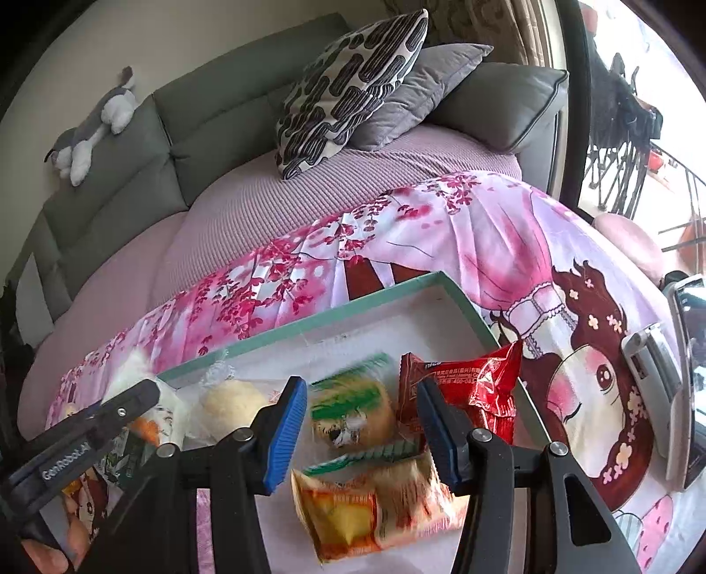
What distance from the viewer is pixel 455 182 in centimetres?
33.2

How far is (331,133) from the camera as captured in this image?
407 millimetres

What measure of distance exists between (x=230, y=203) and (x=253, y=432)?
51.9cm

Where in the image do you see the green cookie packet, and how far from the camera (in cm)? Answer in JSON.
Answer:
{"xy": [353, 411], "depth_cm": 15.8}

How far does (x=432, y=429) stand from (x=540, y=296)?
0.170 meters

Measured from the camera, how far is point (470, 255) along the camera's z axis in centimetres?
24.2

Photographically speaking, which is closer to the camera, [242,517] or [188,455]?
[242,517]

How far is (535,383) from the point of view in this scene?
153 mm

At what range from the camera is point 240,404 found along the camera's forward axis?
0.526 feet

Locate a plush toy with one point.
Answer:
[93,128]

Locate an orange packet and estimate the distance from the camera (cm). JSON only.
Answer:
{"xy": [371, 508], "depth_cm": 10.9}

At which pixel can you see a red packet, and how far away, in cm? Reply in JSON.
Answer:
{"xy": [468, 389], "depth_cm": 11.7}

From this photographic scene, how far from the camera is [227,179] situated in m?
0.627

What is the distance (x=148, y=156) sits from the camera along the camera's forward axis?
25.23 inches

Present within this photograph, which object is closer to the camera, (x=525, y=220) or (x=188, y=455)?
(x=188, y=455)

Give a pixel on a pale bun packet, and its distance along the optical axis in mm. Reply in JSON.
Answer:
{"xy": [230, 406], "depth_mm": 159}

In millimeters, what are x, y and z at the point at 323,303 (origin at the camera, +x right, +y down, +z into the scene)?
(-32, -7, 253)

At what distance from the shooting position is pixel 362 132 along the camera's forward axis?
426 millimetres

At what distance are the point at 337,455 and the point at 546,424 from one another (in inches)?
5.37

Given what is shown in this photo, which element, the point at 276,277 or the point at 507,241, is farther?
the point at 276,277

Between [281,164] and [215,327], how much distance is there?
35.5 cm

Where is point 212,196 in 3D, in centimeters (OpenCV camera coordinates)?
(-37.3, -29.6, 58.2)
